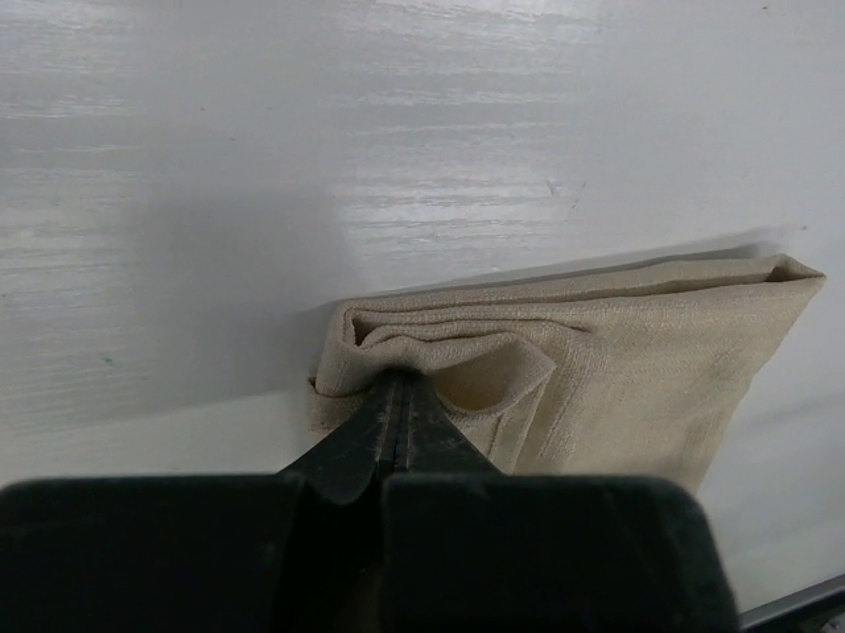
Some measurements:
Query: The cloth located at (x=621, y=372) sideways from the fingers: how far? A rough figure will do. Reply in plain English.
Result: The arm's lateral step to align the jaws with the cloth located at (x=621, y=372) is 0.07 meters to the right.
